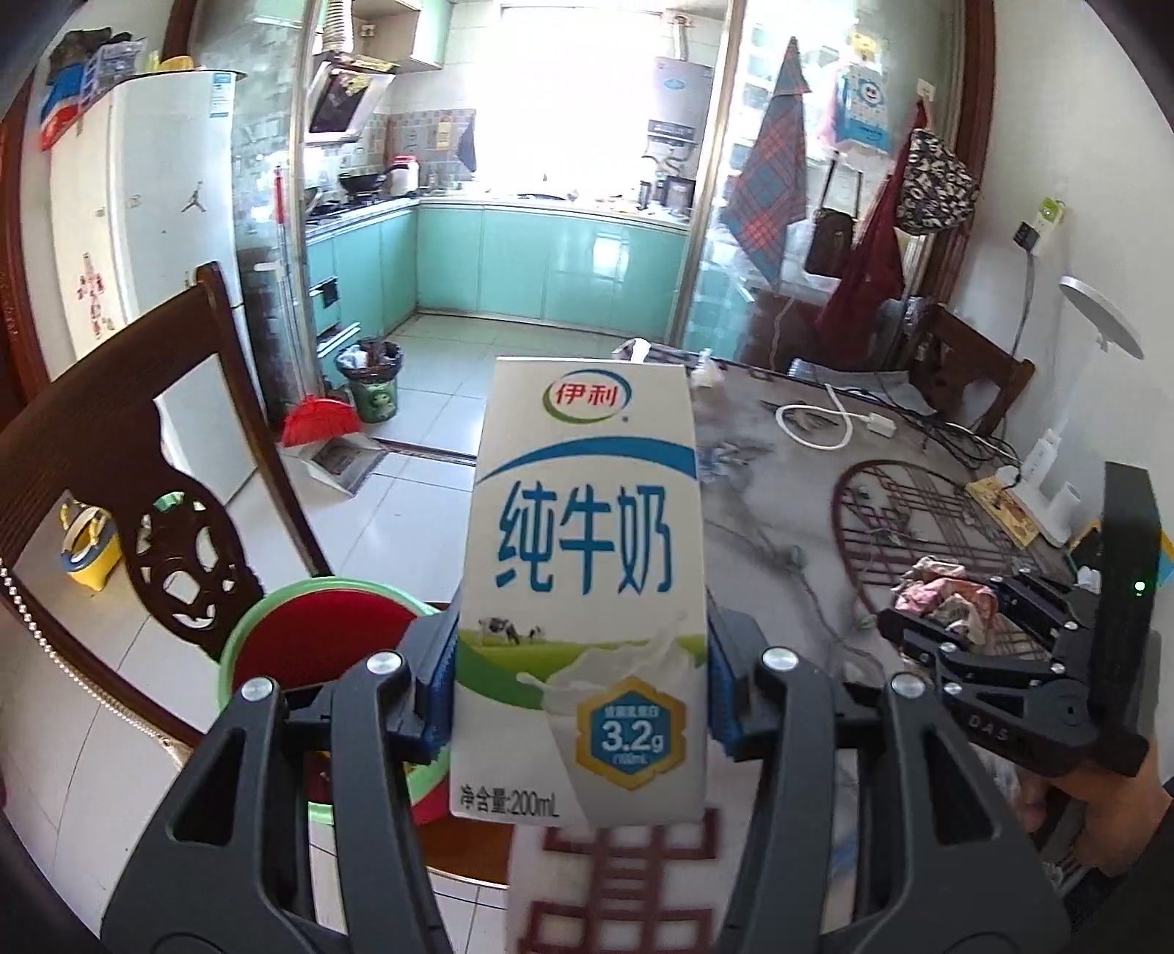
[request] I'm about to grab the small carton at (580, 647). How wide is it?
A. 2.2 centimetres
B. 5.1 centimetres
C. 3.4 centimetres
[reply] B
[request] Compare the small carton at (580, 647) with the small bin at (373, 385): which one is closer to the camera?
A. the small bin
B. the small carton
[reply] B
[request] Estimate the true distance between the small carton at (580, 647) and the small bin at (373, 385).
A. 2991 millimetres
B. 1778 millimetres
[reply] B
